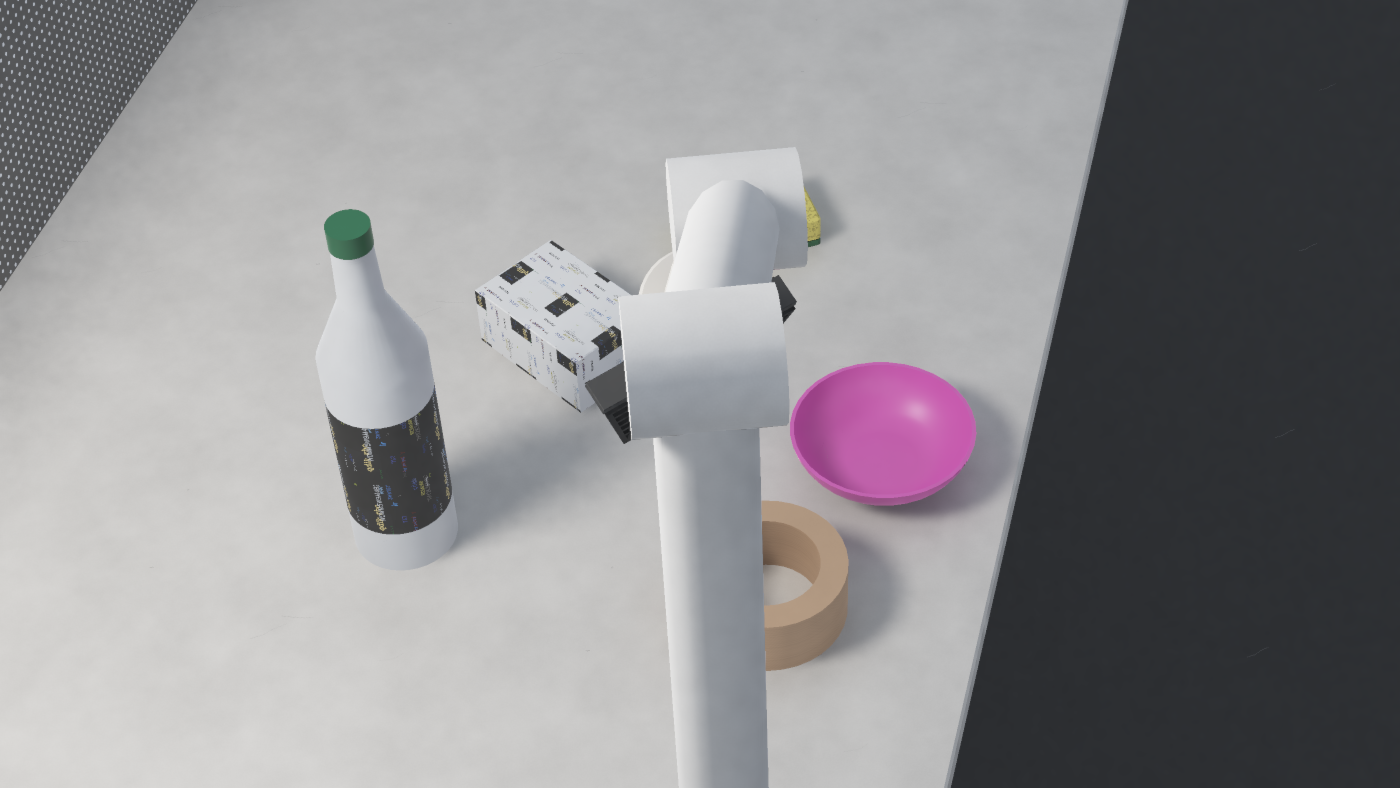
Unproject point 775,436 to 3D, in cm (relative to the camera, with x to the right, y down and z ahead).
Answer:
(5.7, 3.2, 175.8)

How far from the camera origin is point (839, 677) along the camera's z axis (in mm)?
1599

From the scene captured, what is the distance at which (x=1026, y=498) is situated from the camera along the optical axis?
267.6 centimetres

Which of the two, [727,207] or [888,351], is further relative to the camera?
[888,351]

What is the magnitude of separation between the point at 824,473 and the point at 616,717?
0.257 m

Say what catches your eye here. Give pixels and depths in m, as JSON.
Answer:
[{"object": "bottle", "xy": [382, 410], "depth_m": 1.560}]

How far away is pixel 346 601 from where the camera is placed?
166.1cm

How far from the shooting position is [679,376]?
35.38 inches

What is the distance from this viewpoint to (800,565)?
65.25 inches

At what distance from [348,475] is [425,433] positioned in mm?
68

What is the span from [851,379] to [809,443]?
64 millimetres

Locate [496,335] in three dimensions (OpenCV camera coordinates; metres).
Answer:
(-0.159, -0.046, 1.816)

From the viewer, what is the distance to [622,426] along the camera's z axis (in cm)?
132.3

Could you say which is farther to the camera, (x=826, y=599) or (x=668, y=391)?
(x=826, y=599)

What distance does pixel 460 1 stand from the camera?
2153 millimetres

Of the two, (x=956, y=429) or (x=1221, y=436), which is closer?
(x=956, y=429)

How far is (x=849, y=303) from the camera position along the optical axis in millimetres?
1856

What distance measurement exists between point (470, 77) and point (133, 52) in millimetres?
299
